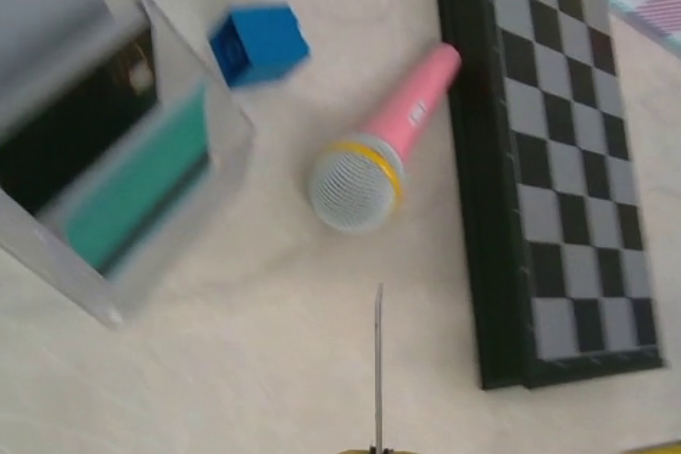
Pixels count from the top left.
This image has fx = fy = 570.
<question>Would you need to subtract from the black-and-white chessboard seen at (562, 295)'s x-coordinate to reach the centre's x?
(a) no
(b) yes</question>
<answer>b</answer>
<question>With col = 1 - int(2 * x / width), which index would the black-and-white chessboard seen at (562, 295) get, column 0 or column 1?
(a) column 0
(b) column 1</question>
<answer>a</answer>
